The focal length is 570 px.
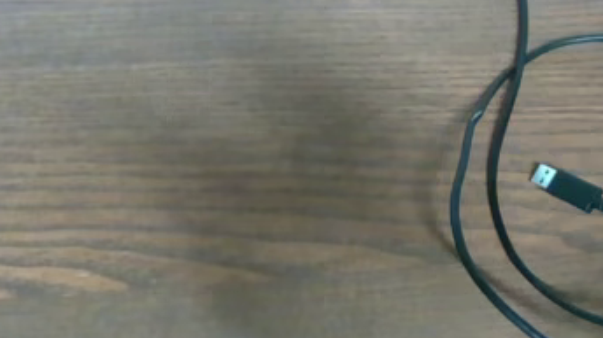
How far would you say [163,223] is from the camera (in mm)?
319

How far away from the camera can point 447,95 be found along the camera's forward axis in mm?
352

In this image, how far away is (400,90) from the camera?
0.35 m

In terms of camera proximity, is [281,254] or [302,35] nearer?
[281,254]

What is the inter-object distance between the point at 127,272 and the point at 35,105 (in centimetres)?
12.1

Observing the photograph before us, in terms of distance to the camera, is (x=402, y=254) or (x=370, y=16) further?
(x=370, y=16)

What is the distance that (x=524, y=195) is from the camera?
1.064ft

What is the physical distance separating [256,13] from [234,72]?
4.7 centimetres

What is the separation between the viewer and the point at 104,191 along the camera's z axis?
32.8cm

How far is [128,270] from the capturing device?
309mm

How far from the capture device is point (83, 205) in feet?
1.06

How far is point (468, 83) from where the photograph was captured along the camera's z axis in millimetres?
355

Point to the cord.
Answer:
[495,293]

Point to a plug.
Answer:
(561, 181)

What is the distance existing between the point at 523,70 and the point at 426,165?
9.3cm

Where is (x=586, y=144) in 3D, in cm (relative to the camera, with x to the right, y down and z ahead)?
(17.2, -1.5, 33.7)

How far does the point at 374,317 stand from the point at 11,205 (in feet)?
0.69

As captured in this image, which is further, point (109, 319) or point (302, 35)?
point (302, 35)

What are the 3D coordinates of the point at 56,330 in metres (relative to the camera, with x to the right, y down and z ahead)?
(-0.127, 0.084, 0.296)
